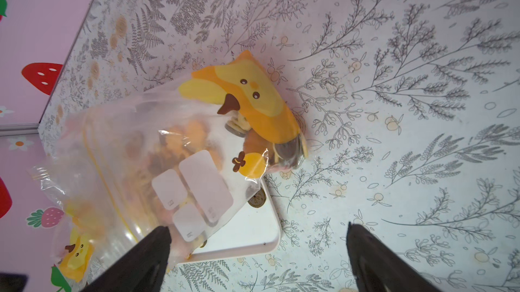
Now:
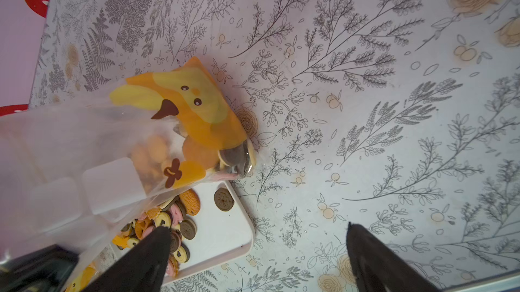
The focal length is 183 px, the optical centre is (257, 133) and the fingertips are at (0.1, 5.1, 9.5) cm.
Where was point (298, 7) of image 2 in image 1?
[374, 25]
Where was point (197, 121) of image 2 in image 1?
[257, 113]
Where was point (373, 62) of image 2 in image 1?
[444, 93]
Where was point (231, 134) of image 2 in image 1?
[289, 130]
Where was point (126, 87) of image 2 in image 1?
[193, 80]
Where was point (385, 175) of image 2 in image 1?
[433, 206]
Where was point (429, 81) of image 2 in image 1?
[502, 123]
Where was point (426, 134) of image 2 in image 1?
[487, 175]
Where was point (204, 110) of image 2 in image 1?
[262, 104]
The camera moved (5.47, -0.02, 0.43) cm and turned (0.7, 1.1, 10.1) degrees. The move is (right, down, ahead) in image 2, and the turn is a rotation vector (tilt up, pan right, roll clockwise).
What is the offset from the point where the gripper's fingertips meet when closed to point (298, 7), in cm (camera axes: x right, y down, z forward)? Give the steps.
In image 1: (374, 25)
Lens distortion: small
Corrected for the turn = (374, 25) rotated by (-0.7, -1.1, -10.1) degrees = (348, 11)
Disparity in x = 348 - 298 = 50 px
Pixels from centre = 348 - 257 = 91 px
Depth = (focal length · move right - pixels from centre · move ahead) / disparity = (183 · 5.47 - 91 · 0.43) / 50 = (1001.01 - 39.13) / 50 = 961.88 / 50 = 19.2 cm
Right of the camera ≈ 4.3 cm
Down from the camera ≈ -12.4 cm
From the fingertips = (right, down, depth) - fingertips = (4.3, -12.4, 19.2) - (0.1, 5.1, 9.5) = (4.2, -17.5, 9.7) cm
Between the fingers? no
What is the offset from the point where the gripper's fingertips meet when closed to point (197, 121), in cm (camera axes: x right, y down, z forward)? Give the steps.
In image 1: (257, 113)
Lens distortion: small
Corrected for the turn = (257, 113) rotated by (-0.7, -1.1, -10.1) degrees = (250, 116)
Disparity in x = 250 - 197 = 53 px
Pixels from centre = 250 - 257 = -7 px
Depth = (focal length · move right - pixels from centre · move ahead) / disparity = (183 · 5.47 - (-7) · 0.43) / 53 = (1001.01 - (-3.01)) / 53 = 1004.02 / 53 = 18.9 cm
Right of the camera = (x - centre x) · depth / focal length = (197 - 257) · 18.9 / 183 = -6.2 cm
Down from the camera = (y - centre y) · depth / focal length = (121 - 133) · 18.9 / 183 = -1.2 cm
From the fingertips = (right, down, depth) - fingertips = (-6.2, -1.2, 18.9) - (0.1, 5.1, 9.5) = (-6.3, -6.3, 9.4) cm
Between the fingers? no
